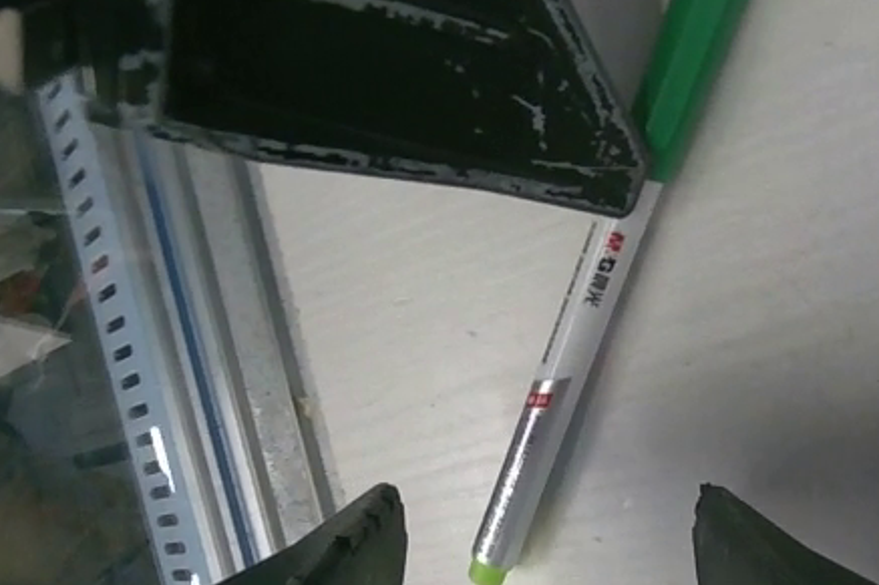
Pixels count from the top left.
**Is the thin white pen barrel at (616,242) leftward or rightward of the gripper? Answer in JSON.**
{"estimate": "right"}

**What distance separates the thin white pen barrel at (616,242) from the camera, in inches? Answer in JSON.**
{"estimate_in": 6}

